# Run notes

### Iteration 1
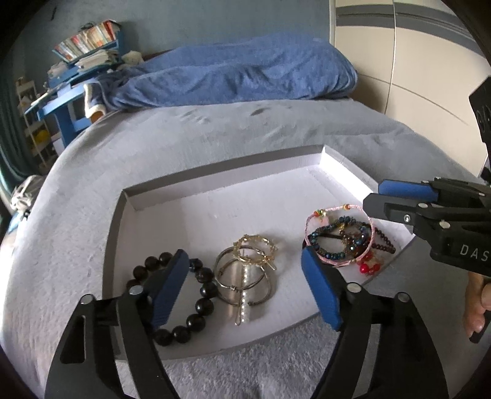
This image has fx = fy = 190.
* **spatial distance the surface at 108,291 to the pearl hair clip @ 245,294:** 11 centimeters
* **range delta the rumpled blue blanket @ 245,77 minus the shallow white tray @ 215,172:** 49 centimeters

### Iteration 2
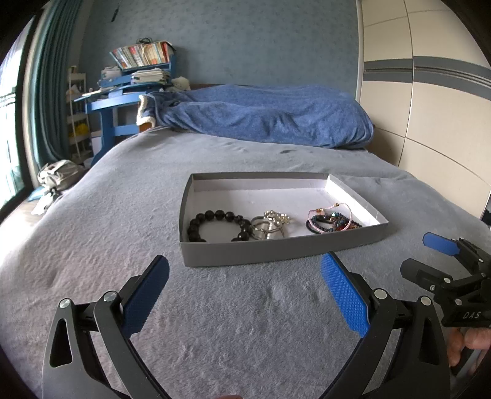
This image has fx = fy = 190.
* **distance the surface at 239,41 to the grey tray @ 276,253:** 192 centimeters
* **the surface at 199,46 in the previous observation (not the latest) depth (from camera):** 79 centimeters
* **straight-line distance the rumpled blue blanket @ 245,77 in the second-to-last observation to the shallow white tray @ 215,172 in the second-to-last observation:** 72 centimeters
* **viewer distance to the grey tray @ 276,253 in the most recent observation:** 20 centimeters
